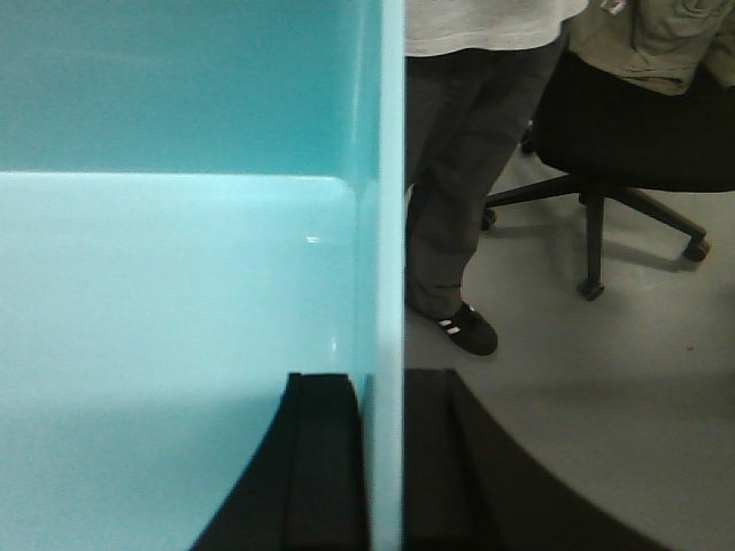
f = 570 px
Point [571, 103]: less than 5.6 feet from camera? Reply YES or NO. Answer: YES
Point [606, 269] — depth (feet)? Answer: Point [606, 269] is at a depth of 4.8 feet.
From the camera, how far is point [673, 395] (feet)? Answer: Measured from the camera, point [673, 395] is 4.2 feet away.
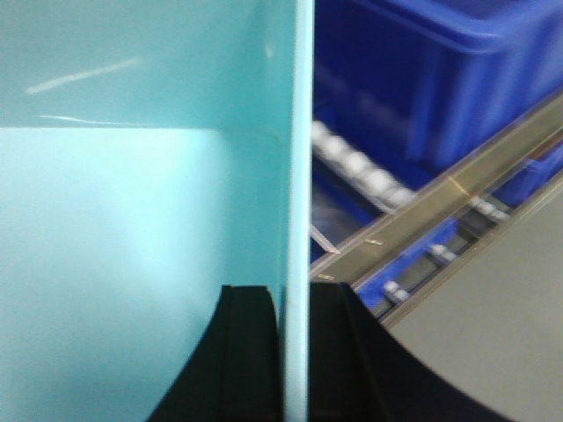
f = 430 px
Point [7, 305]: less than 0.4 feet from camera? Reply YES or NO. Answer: NO
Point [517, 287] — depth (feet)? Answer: Point [517, 287] is at a depth of 3.9 feet.
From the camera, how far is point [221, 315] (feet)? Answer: Measured from the camera, point [221, 315] is 0.3 feet away.
